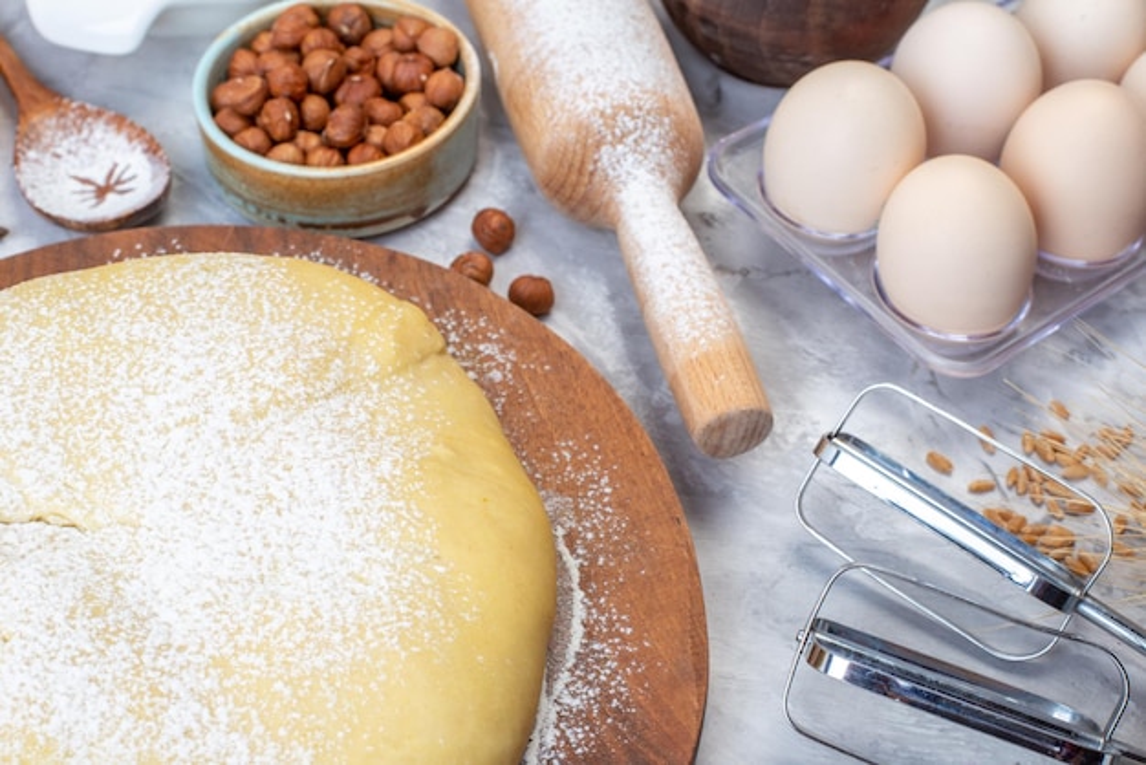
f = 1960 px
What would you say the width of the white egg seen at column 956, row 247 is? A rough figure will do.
2 in
